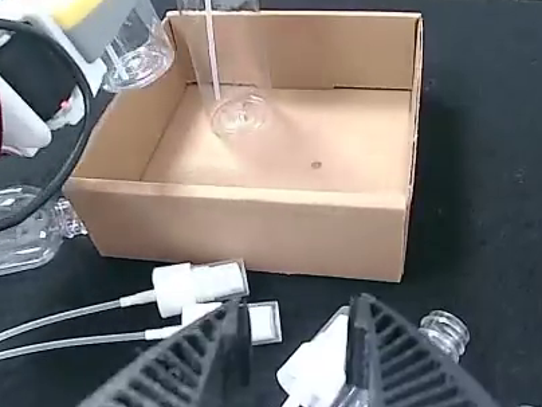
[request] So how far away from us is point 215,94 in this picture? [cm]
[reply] About 34.4 cm
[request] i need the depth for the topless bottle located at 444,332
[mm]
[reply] About 223 mm
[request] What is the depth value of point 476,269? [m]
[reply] About 0.273 m
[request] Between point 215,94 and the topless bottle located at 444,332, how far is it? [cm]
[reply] About 18.9 cm
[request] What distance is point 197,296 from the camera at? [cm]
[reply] About 27.5 cm
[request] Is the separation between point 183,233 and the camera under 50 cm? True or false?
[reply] True
